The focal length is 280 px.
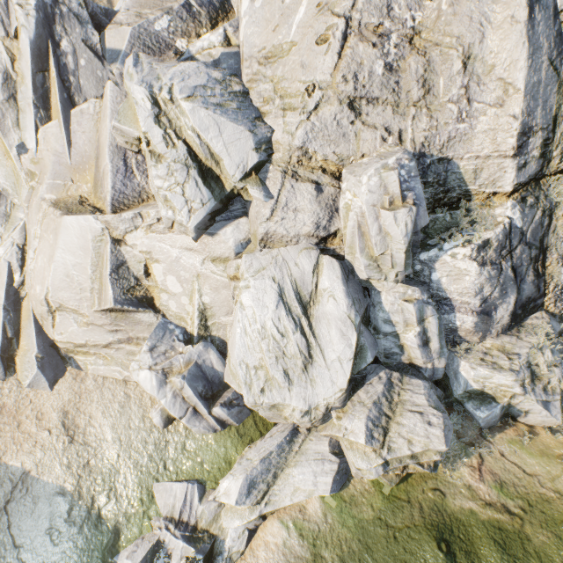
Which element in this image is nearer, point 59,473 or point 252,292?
point 252,292

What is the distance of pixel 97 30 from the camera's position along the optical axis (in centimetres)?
1097

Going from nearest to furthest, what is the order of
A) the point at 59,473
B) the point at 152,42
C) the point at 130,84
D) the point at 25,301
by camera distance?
the point at 130,84 → the point at 152,42 → the point at 59,473 → the point at 25,301

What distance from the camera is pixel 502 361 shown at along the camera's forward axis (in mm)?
9602

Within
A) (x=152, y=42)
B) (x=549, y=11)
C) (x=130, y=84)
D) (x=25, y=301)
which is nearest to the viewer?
(x=549, y=11)

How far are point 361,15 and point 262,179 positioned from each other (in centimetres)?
567

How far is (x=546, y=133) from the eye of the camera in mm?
8867

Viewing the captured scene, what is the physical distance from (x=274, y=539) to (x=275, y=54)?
16.5 m

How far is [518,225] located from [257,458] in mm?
12246

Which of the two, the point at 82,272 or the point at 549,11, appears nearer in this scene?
the point at 549,11

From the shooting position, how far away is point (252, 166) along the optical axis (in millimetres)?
9812

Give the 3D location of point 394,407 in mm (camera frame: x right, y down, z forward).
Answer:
(3689, 4120, 9188)

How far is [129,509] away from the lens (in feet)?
35.3

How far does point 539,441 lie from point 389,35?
13996 mm

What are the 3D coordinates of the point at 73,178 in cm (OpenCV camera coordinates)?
(-878, -436, 1188)

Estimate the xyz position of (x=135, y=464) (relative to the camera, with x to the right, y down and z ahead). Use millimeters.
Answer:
(-5955, 7457, 11445)

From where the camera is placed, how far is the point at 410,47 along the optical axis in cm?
873

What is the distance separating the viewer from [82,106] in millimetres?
11305

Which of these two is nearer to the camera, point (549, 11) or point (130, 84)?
point (549, 11)

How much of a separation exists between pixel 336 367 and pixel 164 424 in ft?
25.8

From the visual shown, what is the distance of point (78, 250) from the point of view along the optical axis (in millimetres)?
11891

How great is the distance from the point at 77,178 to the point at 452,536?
60.9 feet

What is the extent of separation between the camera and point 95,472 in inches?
449
